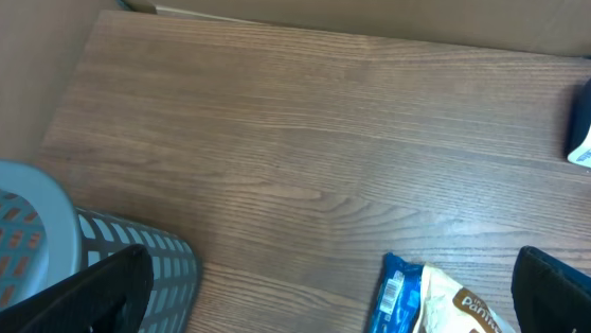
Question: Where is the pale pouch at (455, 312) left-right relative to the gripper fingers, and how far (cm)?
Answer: right by 14.4 cm

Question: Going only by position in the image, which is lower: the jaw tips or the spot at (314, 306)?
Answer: the spot at (314, 306)

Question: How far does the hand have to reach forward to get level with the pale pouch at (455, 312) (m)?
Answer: 0.192 m

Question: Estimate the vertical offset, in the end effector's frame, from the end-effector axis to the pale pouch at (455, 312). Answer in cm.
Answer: down by 26.8 cm

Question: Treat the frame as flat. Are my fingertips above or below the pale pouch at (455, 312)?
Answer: above

